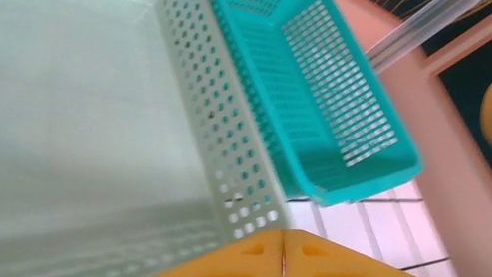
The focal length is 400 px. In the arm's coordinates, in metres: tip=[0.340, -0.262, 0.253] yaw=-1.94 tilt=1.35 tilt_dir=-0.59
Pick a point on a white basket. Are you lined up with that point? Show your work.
White basket: pixel (113, 165)
Where the gripper would land if lowered straight down: below the picture
Error right in the picture ≈ 0.017 m
Error up in the picture ≈ 0.160 m
Picture right, in the arm's axes = (cos(yaw), sin(yaw)) = (cos(-1.94), sin(-1.94)) = (-0.361, -0.933)
Picture up, in the arm's axes = (-sin(yaw), cos(yaw)) = (0.933, -0.361)
Move = error right × picture right + error up × picture up = 0.017 × (-0.361, -0.933) + 0.160 × (0.933, -0.361) = (0.143, -0.074) m
New position = tip + move = (0.340, -0.262) + (0.143, -0.074) = (0.483, -0.336) m
Distance to move = √(0.143² + (-0.074)²) = 0.161 m
Lined up (within 0.02 m)? 0.161 ≥ 0.02, so no
